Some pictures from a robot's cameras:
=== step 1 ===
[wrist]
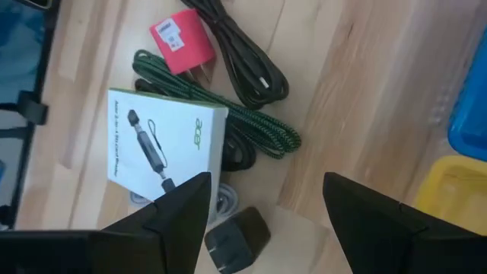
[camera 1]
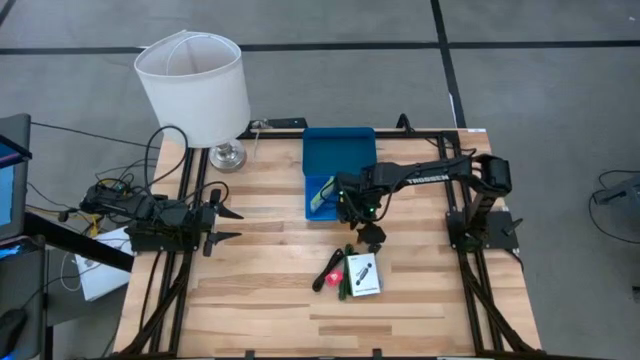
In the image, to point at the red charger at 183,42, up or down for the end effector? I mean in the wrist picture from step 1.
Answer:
up
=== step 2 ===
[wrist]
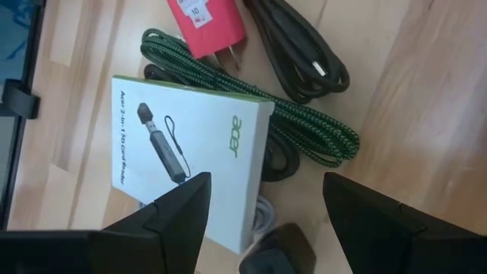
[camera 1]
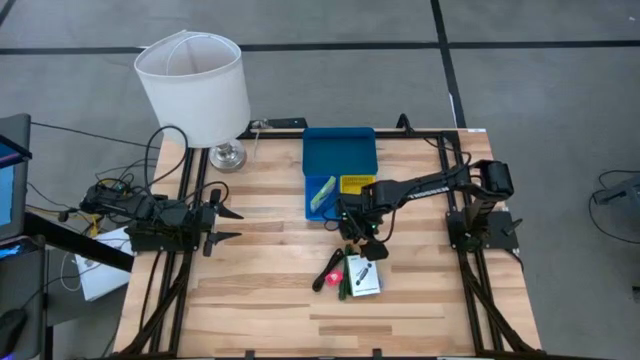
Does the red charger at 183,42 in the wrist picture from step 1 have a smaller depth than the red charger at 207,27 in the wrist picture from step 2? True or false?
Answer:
False
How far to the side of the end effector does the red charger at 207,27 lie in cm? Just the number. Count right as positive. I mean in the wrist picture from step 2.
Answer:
-3.2
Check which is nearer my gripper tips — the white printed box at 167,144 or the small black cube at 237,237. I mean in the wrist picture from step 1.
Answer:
small black cube
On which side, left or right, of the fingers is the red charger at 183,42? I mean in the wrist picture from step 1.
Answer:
left
